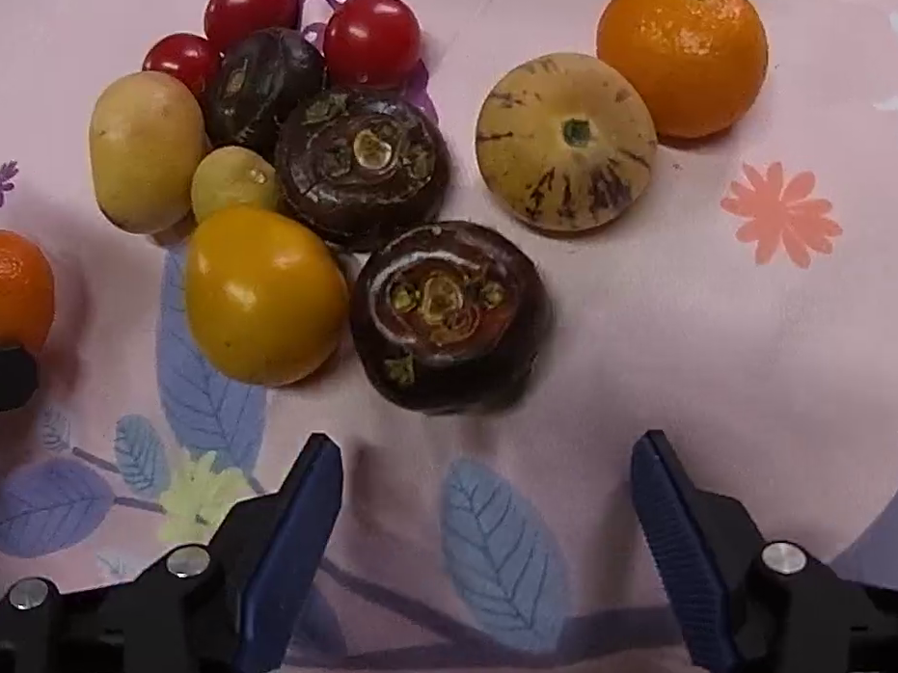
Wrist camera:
[INFO] Euclidean the pale yellow striped fruit located at (566, 154)–the yellow tomato located at (263, 294): 71 millimetres
[INFO] width (the pale yellow striped fruit located at (566, 154)): 41 millimetres
[INFO] range to the yellow tomato: 118 millimetres
[INFO] the pale yellow striped fruit located at (566, 154) distance to camera: 124 millimetres
[INFO] the smooth yellow fruit located at (147, 163) camera distance: 132 millimetres
